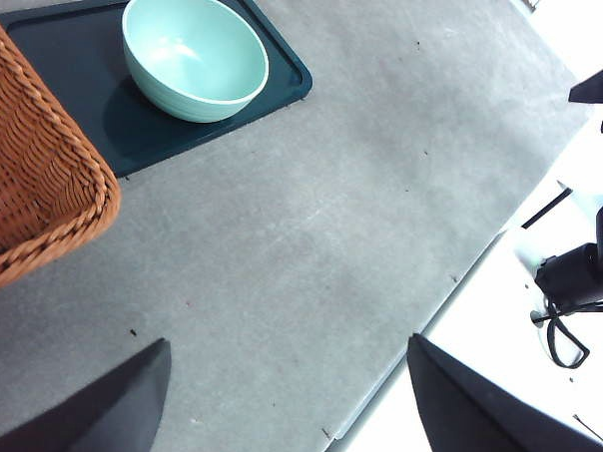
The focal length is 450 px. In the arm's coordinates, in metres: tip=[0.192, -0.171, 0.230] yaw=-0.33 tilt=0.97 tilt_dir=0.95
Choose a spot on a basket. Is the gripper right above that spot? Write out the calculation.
Basket: at (42, 192)
Going straight down, the gripper lands at: (167, 448)
Error right in the image ≈ -0.108 m
Error up in the image ≈ 0.150 m
Image right, in the arm's axes = (cos(yaw), sin(yaw)) = (cos(-0.33), sin(-0.33)) = (0.946, -0.324)
Image up, in the arm's axes = (-sin(yaw), cos(yaw)) = (0.324, 0.946)
Move = error right × image right + error up × image up = -0.108 × (0.946, -0.324) + 0.150 × (0.324, 0.946) = (-0.054, 0.177) m
Target = tip + move = (0.192, -0.171) + (-0.054, 0.177) = (0.138, 0.006) m
Distance to move = √((-0.054)² + 0.177²) = 0.185 m
Lined up (within 0.02 m)? 0.185 ≥ 0.02, so no
